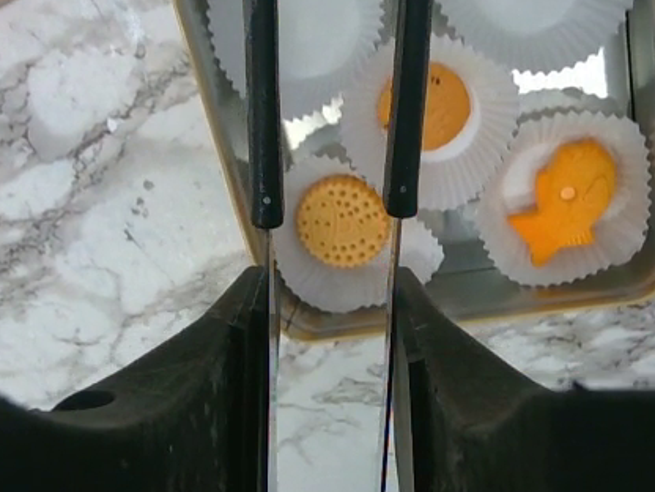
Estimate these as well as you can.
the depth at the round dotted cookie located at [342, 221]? Maybe 0.314 metres.
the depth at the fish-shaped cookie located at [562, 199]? Maybe 0.283 metres.
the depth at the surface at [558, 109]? Maybe 0.285 metres.
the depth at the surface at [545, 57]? Maybe 0.255 metres.
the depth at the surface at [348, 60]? Maybe 0.289 metres.
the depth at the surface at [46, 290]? Maybe 0.390 metres.
